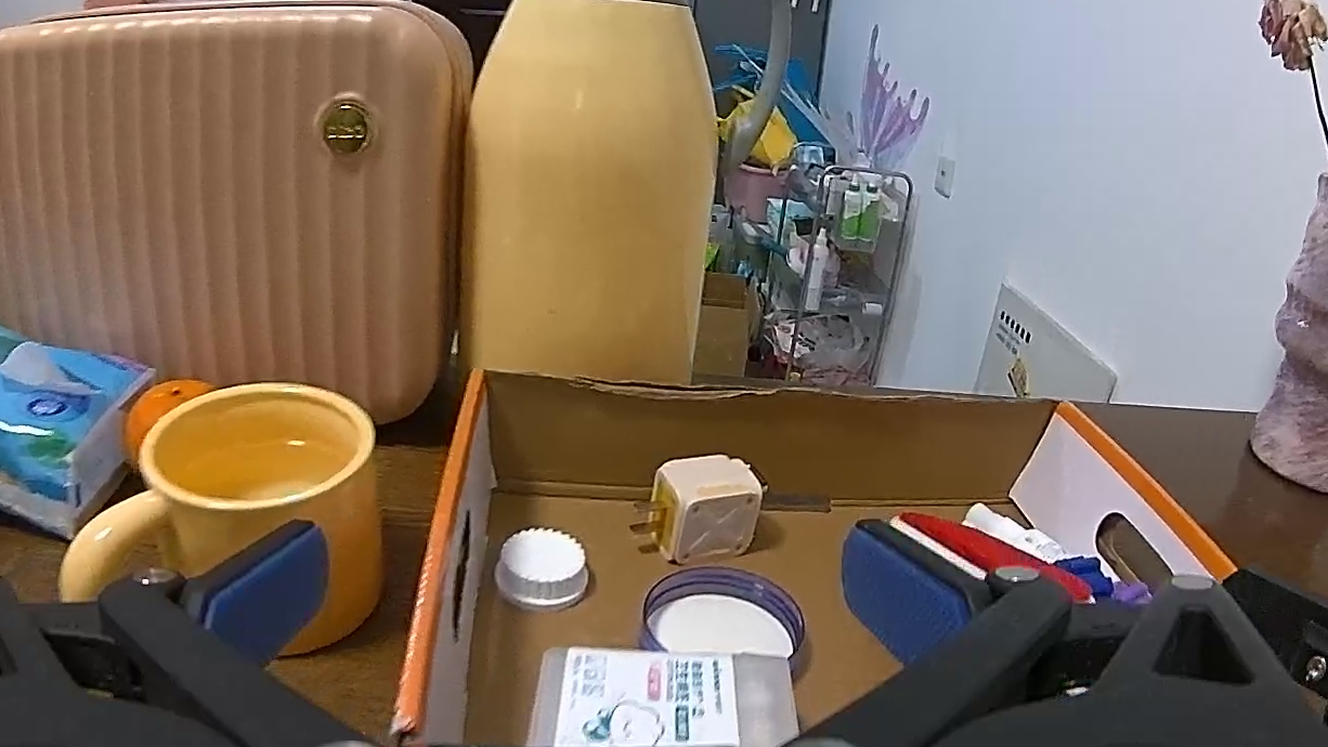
To help a person at the camera spot the white ridged cap at column 538, row 571, should I tell them it's left or right of the yellow mug?
(A) right (B) left
A
Hit the yellow mug from its left side, as seen in the image: would it move toward the picture's middle?
(A) no (B) yes
B
